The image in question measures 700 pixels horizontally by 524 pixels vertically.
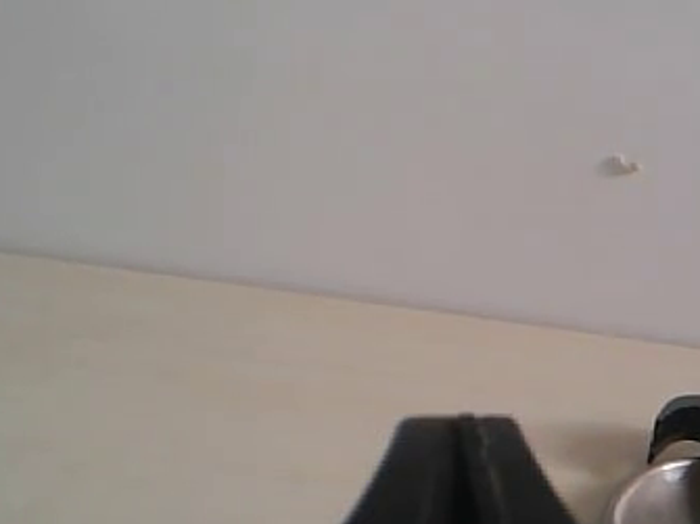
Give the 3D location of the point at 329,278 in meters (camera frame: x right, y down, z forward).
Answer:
(-0.014, 0.011, 0.709)

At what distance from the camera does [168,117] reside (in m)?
0.667

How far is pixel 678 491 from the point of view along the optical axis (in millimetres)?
522

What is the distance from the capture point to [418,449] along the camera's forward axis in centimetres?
10.6

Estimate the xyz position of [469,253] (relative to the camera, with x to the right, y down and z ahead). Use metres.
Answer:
(0.081, -0.006, 0.693)

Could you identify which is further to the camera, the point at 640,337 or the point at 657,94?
the point at 640,337

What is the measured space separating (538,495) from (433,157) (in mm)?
577

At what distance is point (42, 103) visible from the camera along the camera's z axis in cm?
66.9

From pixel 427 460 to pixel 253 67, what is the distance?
22.33 inches

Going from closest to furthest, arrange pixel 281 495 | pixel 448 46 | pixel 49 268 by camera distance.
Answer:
1. pixel 281 495
2. pixel 448 46
3. pixel 49 268

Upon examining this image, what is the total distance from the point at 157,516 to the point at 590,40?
14.65 inches

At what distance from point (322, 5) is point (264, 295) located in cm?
19.8

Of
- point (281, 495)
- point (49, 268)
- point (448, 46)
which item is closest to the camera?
point (281, 495)

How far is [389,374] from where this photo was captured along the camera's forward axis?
62.1cm

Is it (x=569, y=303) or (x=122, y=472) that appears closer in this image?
(x=122, y=472)

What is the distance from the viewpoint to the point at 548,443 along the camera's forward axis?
0.570m

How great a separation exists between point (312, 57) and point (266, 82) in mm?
34

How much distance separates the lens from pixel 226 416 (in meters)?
0.560

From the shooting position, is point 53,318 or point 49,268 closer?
point 53,318

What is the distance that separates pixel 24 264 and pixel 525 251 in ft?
1.081

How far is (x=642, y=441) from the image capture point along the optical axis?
1.917ft

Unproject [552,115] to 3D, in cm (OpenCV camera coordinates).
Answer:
(12.9, -9.4, 64.6)

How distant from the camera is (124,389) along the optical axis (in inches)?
22.62
